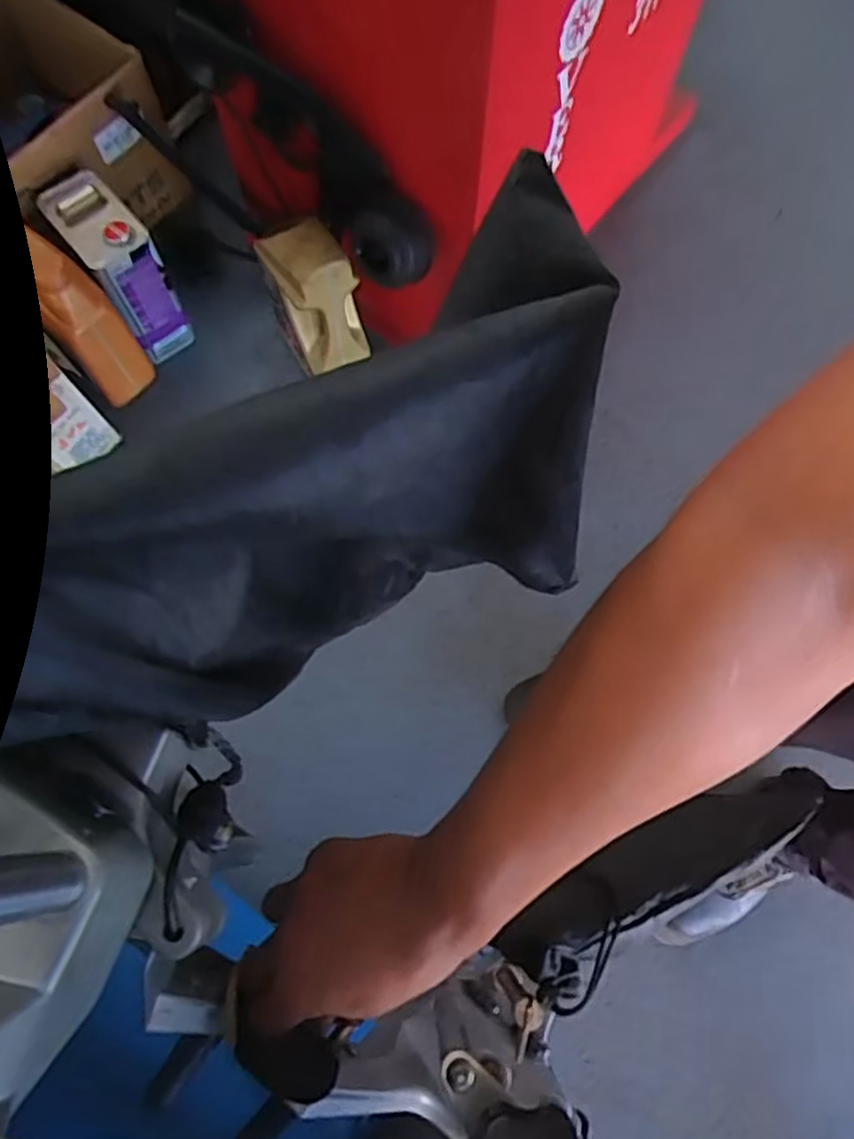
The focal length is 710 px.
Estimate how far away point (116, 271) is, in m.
1.151
